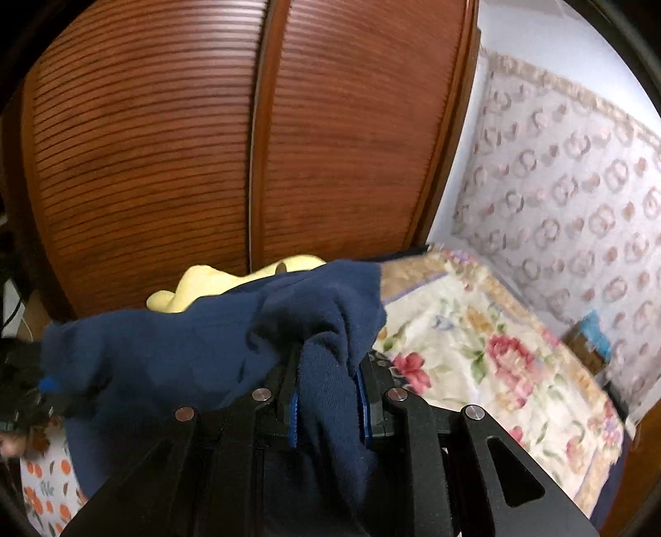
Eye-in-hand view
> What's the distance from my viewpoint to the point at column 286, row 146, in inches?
Around 25.3 inches.
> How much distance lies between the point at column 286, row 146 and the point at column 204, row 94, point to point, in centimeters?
About 27.7 centimeters, straight-line.
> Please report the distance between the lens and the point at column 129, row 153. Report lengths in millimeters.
Estimated at 438 millimeters.
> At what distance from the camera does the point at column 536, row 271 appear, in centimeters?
Its depth is about 125.6 centimeters.
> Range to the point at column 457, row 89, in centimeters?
Looks like 79.8 centimeters.
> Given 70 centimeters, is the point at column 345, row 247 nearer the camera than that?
no
